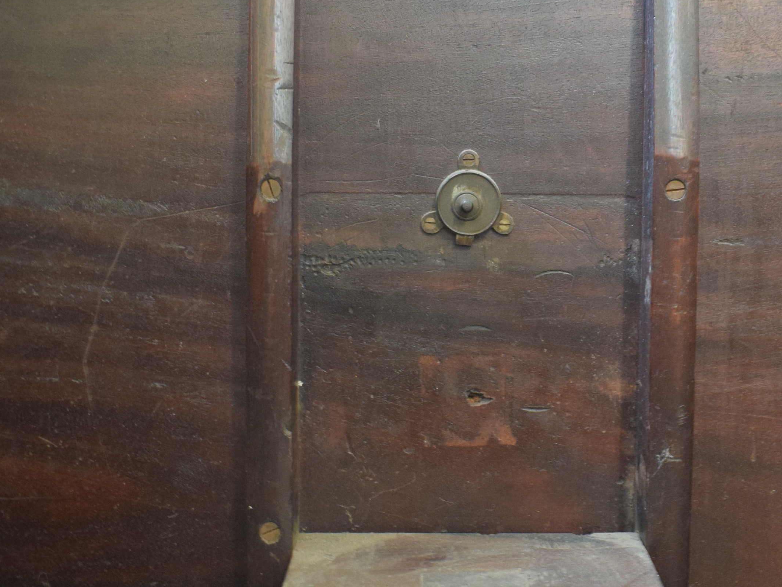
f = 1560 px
How much is the width of the brass pivot plate seen at [468, 203]? Use centimeters. Round it. Format: JSON -> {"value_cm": 5}
Please report the distance between the lens and the brass pivot plate seen at [468, 203]. Use centimeters. Round it. Format: JSON -> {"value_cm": 90}
